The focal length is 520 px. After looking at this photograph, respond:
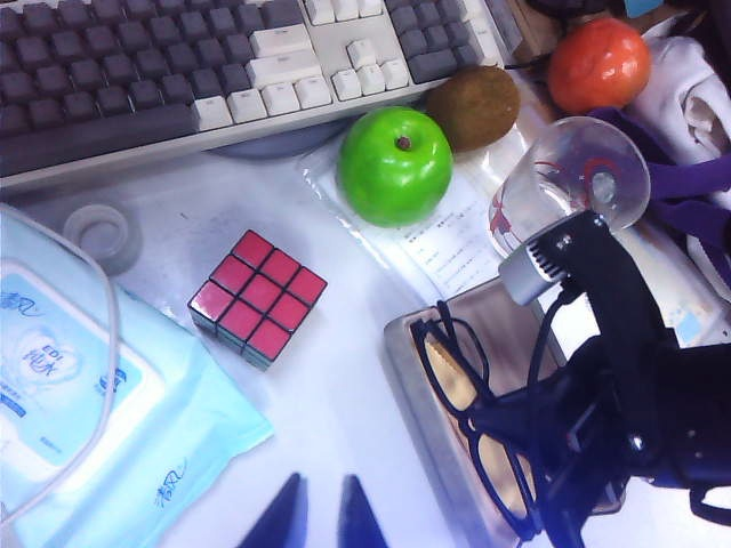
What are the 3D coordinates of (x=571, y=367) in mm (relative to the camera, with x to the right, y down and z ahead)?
(93, 44, 247)

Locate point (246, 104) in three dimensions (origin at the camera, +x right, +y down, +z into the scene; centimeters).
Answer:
(-8.6, -11.4, 34.8)

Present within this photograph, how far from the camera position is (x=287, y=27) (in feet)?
1.192

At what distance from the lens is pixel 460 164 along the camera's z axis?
41.7 centimetres

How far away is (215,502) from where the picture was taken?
31.3 cm

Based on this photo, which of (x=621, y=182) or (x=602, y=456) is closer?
(x=602, y=456)

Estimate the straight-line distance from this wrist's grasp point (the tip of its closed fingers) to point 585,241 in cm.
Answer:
17.7

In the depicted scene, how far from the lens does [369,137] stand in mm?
333

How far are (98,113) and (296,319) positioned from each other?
17.7 cm

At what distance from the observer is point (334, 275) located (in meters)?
0.371

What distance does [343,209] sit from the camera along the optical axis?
386 millimetres

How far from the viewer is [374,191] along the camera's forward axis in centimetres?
33.8

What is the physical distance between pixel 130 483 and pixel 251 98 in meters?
0.244

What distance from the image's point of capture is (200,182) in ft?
1.198

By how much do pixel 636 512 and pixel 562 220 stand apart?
0.269m

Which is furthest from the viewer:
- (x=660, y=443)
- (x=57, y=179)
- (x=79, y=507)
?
(x=57, y=179)

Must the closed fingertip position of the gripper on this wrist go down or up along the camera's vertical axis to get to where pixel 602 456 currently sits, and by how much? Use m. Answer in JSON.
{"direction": "down", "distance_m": 0.037}

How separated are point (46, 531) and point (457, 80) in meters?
0.370

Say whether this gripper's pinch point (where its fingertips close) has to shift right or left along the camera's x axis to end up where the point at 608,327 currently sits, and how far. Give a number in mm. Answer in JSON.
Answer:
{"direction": "right", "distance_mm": 110}

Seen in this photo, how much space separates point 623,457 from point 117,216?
12.30 inches

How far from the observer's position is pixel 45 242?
0.953 ft

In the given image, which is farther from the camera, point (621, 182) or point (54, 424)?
point (621, 182)

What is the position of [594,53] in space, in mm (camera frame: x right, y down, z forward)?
(168, -171, 400)

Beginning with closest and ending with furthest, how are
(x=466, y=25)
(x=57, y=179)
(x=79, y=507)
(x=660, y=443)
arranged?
(x=660, y=443), (x=79, y=507), (x=57, y=179), (x=466, y=25)

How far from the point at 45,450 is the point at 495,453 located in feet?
0.853

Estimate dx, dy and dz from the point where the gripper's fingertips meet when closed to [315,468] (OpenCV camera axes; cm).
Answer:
(-2.9, 8.6, 23.8)

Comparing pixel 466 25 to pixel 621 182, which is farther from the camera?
pixel 466 25
